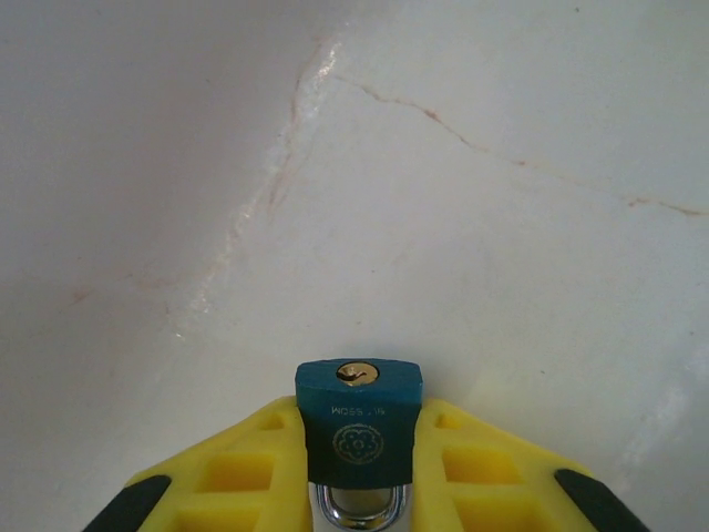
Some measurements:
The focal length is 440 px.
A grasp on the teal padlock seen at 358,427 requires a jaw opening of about 22 millimeters.
